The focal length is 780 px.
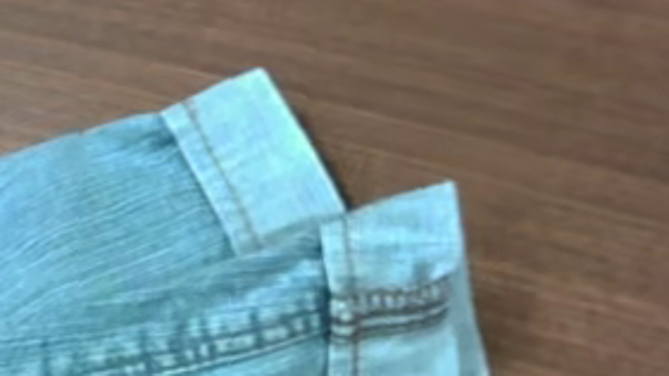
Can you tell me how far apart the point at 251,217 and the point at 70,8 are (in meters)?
0.118

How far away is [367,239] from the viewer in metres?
0.224

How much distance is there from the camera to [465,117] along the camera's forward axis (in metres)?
0.255

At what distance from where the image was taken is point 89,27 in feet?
0.918

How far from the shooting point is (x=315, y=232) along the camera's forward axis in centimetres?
22.9

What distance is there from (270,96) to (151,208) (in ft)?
0.180

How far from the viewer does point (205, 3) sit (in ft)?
0.937

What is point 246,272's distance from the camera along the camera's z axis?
0.732 ft

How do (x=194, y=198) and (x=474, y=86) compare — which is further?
(x=474, y=86)

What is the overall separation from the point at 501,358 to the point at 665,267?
54 mm

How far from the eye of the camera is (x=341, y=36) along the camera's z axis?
275mm

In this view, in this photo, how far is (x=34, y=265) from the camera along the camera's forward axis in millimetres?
225

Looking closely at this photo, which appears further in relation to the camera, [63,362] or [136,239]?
[136,239]

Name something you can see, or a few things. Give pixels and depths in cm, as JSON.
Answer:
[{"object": "cuffed leg hems", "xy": [351, 291], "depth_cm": 21.9}]

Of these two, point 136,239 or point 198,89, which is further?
point 198,89

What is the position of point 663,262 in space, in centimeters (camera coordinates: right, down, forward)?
(8.9, 2.1, 22.6)

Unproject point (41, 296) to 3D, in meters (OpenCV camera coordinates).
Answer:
(-0.087, 0.032, 0.219)

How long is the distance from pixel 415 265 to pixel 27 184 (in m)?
0.125
